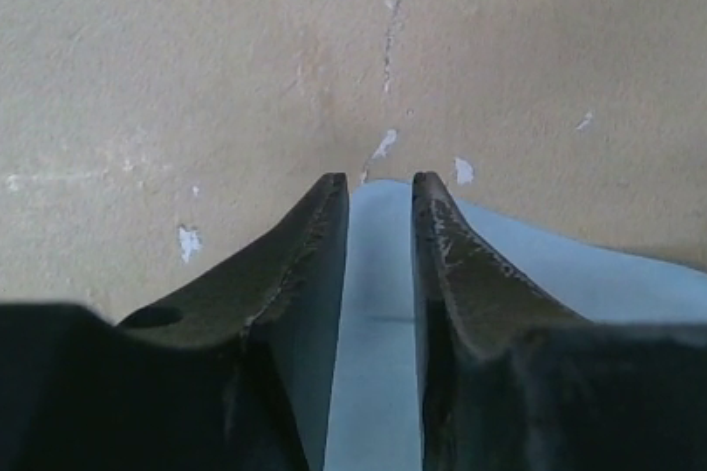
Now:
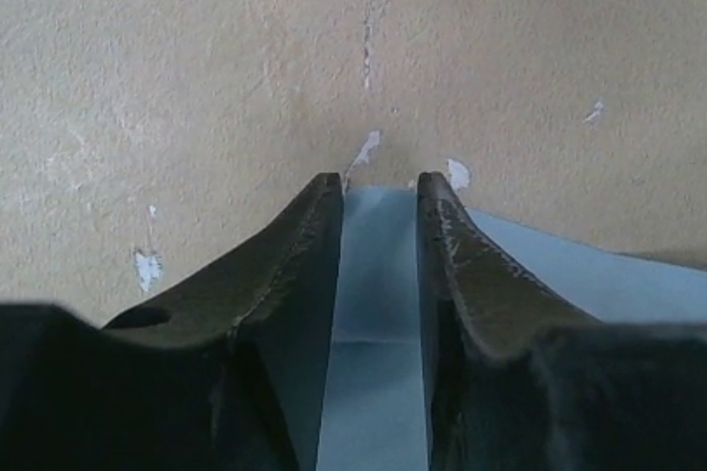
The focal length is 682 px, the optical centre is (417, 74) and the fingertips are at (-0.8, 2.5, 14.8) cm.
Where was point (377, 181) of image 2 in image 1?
[392, 174]
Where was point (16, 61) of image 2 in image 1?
[85, 56]
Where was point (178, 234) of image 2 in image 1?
[217, 213]
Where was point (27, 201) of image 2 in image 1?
[87, 177]
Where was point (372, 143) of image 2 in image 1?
[389, 140]
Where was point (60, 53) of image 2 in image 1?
[123, 50]
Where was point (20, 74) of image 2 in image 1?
[88, 66]
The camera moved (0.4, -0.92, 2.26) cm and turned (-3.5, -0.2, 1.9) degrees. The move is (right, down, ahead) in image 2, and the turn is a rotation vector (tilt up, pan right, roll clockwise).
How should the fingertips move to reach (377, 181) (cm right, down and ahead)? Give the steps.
Same point in image 1: (392, 174)
Lens distortion: small
Corrected for the turn = (392, 174) rotated by (3.5, 0.2, -1.9) degrees = (397, 132)
Shift in y = 132 - 181 = -49 px
Pixels from centre = 132 - 74 = 58 px
Depth = (focal length * move down - pixels from centre * move ahead) / shift = (682 * (-0.92) - 58 * 2.26) / (-49) = (-627.44 - 131.08) / (-49) = -758.52 / (-49) = 15.5 cm
Right of the camera = (x - centre x) * depth / focal length = (377 - 417) * 15.5 / 682 = -0.9 cm
Down from the camera = (y - centre y) * depth / focal length = (181 - 74) * 15.5 / 682 = 2.4 cm
From the fingertips = (right, down, depth) - fingertips = (-0.9, 2.4, 15.5) - (-0.8, 2.5, 14.8) = (-0.1, -0.1, 0.7) cm
Between the fingers? yes
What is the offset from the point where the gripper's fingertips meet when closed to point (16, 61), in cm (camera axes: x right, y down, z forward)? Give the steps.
Same point in image 1: (85, 56)
Lens distortion: small
Corrected for the turn = (85, 56) rotated by (3.5, 0.2, -1.9) degrees = (86, 25)
Shift in x = 86 - 16 = 70 px
Pixels from centre = 86 - 417 = -331 px
Depth = (focal length * move right - pixels from centre * move ahead) / shift = (682 * 0.4 - (-331) * 2.26) / 70 = (272.8 - (-748.06)) / 70 = 1020.86 / 70 = 14.6 cm
Right of the camera = (x - centre x) * depth / focal length = (16 - 417) * 14.6 / 682 = -8.6 cm
Down from the camera = (y - centre y) * depth / focal length = (61 - 74) * 14.6 / 682 = -0.3 cm
From the fingertips = (right, down, depth) - fingertips = (-8.6, -0.3, 14.6) - (-0.8, 2.5, 14.8) = (-7.8, -2.8, -0.2) cm
Between the fingers? no
